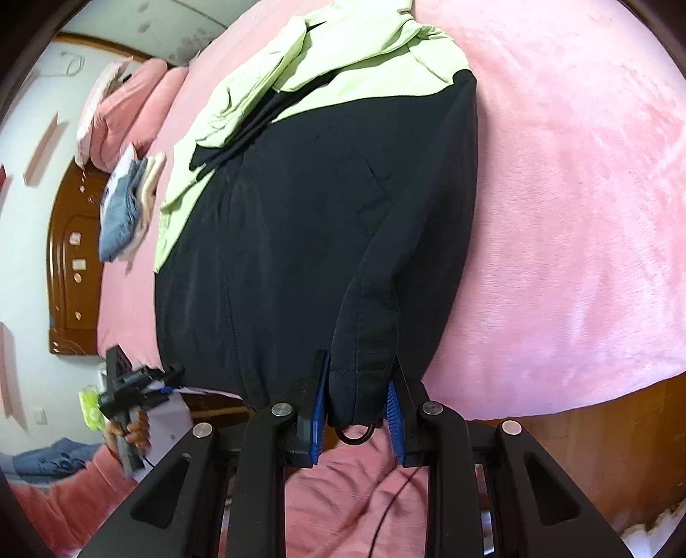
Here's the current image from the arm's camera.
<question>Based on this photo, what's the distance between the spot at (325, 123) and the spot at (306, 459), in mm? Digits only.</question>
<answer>327</answer>
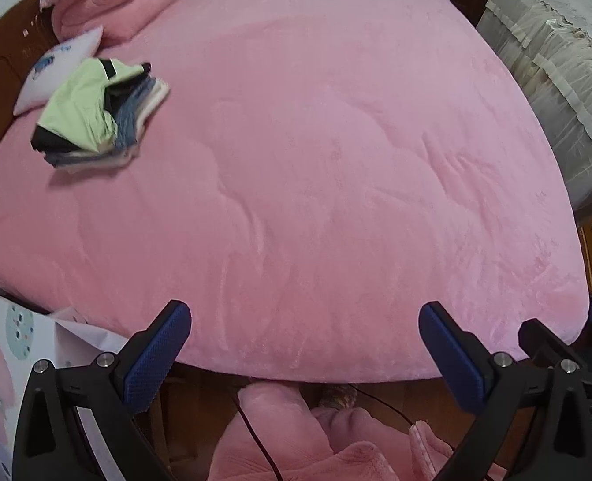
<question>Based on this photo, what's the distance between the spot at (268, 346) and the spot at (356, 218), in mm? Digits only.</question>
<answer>325</answer>
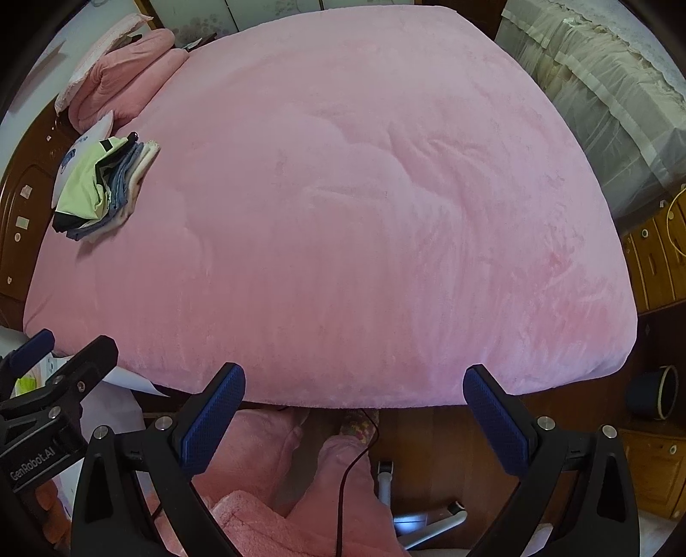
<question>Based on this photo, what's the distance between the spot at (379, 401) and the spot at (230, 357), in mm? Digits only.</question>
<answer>299</answer>
